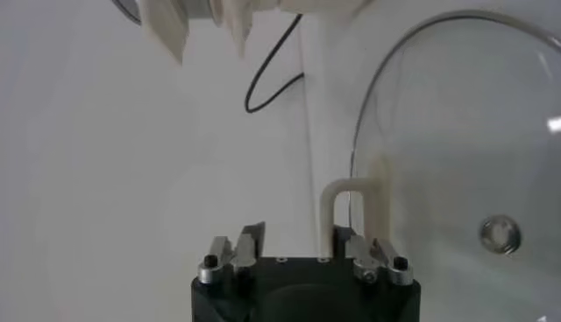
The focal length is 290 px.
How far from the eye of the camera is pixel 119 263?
1.737 feet

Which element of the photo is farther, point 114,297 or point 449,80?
point 114,297

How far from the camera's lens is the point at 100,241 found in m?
0.53

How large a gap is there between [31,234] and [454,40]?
68.3 centimetres

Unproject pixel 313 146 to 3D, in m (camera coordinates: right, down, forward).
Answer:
(0.057, -0.029, 0.529)

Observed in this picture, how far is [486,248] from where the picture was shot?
0.498 feet

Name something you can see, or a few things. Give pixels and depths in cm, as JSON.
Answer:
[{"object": "lid", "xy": [465, 131], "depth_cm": 15.9}]

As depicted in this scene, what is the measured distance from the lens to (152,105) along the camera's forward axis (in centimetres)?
54.1

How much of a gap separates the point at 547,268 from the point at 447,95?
98 mm

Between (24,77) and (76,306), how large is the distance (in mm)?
429

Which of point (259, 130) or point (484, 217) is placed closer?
point (484, 217)

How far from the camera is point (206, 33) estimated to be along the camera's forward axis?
1.810 feet

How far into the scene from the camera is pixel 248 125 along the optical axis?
0.55 meters

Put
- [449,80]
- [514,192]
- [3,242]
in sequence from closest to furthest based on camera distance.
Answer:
[514,192] < [449,80] < [3,242]

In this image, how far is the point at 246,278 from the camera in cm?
15.0

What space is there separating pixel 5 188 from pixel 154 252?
28.4 cm

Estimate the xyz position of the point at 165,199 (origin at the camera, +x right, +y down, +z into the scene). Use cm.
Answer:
(-21.9, 7.0, 53.8)

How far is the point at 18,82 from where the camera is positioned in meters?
0.52
